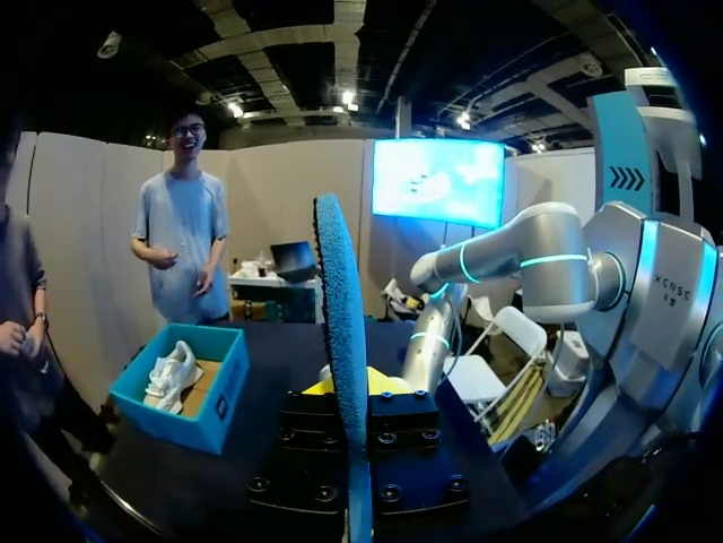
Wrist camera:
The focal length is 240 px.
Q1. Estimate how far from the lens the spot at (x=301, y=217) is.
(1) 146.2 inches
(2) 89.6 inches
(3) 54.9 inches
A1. (2) 89.6 inches

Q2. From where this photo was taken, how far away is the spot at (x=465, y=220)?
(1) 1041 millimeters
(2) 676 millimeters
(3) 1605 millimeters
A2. (3) 1605 millimeters

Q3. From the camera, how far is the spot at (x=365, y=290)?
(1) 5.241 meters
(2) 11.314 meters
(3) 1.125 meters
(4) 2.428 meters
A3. (4) 2.428 meters

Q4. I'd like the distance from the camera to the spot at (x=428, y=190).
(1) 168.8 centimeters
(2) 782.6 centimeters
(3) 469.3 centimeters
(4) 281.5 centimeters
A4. (1) 168.8 centimeters

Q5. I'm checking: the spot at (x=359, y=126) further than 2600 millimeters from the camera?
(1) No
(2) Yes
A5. (2) Yes

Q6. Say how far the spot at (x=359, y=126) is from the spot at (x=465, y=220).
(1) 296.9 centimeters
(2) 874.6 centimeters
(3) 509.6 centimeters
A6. (3) 509.6 centimeters

